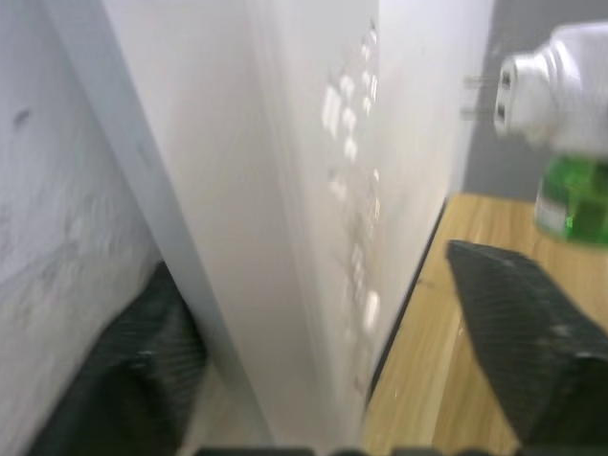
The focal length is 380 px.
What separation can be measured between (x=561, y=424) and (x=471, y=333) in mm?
23

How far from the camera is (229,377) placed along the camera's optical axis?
8.1cm

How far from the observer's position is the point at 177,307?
6.8 centimetres

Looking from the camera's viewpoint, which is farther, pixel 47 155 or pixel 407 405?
pixel 407 405

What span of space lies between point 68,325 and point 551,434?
0.296 feet

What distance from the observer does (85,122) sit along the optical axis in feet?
0.212

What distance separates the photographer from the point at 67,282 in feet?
0.234

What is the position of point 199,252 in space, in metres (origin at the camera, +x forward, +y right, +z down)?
(0.066, -0.018, 0.004)

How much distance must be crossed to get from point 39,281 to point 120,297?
0.015 meters

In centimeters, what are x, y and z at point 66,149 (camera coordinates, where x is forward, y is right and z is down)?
(6.6, -4.2, -1.4)

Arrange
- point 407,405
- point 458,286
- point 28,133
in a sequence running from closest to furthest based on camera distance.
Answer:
point 28,133, point 458,286, point 407,405

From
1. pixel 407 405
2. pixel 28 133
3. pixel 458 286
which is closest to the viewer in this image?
pixel 28 133

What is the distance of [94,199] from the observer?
0.069 meters

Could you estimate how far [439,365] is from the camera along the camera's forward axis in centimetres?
34.5

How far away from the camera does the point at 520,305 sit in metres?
0.069

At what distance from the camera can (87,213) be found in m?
0.071

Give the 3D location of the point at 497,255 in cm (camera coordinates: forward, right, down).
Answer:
(7.9, 4.0, 0.6)

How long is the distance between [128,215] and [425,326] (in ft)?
1.193

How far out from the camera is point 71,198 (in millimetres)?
69

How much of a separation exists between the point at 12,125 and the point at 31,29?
1.5 centimetres

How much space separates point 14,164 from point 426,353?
36.2cm

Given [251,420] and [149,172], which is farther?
[251,420]

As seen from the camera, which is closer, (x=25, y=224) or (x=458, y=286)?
(x=25, y=224)
